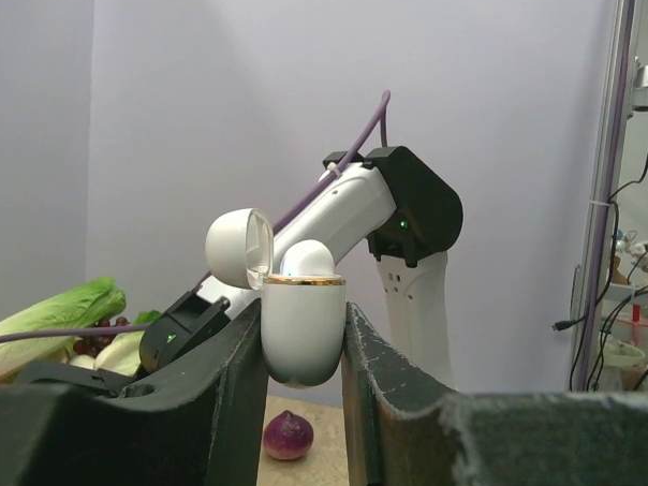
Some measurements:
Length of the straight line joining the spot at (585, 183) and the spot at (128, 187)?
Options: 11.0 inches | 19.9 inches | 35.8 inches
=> 35.8 inches
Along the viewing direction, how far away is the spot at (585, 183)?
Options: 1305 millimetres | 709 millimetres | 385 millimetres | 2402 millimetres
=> 709 millimetres
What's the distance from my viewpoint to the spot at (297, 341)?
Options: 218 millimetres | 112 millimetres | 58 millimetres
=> 112 millimetres
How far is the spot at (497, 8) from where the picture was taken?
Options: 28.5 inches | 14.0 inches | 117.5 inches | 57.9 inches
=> 28.5 inches
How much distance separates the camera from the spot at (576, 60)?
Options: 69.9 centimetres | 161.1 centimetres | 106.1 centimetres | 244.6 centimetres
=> 69.9 centimetres
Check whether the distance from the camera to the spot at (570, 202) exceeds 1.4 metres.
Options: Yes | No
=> No
